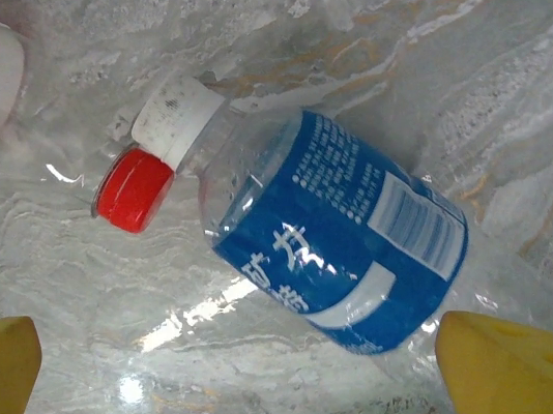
> Suppose the white cap near (x=181, y=106) stays put and the blue-labelled bottle near (x=344, y=237) is blown toward it. Would the blue-labelled bottle near (x=344, y=237) drift to the right in the photo?
1: yes 2: no
2
> A guess about which side of the blue-labelled bottle near (x=344, y=237) the white cap near (x=181, y=106) is on turned out correct. Which side was guessed, left or right?
1: right 2: left
2
